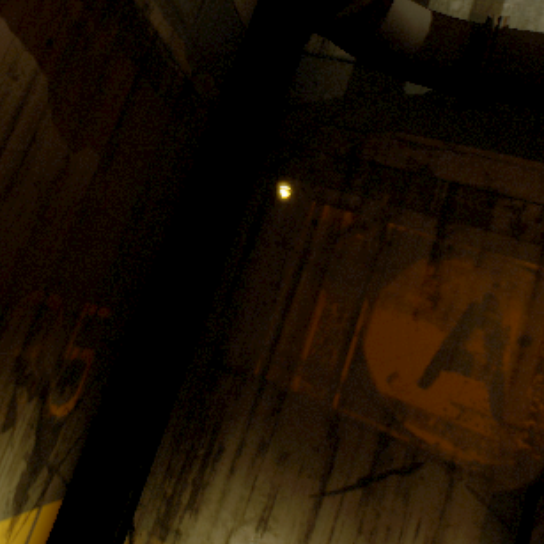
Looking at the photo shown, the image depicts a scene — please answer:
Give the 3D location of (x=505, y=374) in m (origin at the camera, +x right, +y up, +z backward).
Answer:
(1.49, -0.61, -4.30)

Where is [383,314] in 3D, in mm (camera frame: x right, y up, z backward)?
(769, -259, -4478)

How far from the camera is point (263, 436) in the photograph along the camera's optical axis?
4500mm

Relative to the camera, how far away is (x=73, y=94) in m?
2.84

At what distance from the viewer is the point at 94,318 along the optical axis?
3955 millimetres

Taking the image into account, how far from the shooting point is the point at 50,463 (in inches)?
160

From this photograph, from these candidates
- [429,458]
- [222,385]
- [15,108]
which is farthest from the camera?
[222,385]

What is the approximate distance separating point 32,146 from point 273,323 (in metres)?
2.48

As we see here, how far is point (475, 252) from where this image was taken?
4.43m

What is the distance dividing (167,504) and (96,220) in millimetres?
2269

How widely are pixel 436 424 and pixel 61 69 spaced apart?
3.35 metres

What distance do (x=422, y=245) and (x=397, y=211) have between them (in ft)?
0.99

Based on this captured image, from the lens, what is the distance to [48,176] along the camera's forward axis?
290cm

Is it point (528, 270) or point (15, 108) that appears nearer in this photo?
point (15, 108)

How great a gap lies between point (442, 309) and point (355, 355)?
69 centimetres

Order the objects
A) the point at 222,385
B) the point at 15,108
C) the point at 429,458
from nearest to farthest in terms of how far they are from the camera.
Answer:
the point at 15,108, the point at 429,458, the point at 222,385

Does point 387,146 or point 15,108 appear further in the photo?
point 387,146

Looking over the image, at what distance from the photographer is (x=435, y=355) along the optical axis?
4.39 m

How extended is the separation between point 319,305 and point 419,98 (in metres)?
1.84

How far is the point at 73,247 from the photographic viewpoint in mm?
3381

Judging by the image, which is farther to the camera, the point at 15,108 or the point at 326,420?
the point at 326,420

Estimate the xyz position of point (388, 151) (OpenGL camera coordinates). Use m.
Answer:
(0.91, 0.99, -4.65)

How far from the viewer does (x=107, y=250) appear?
12.4 feet
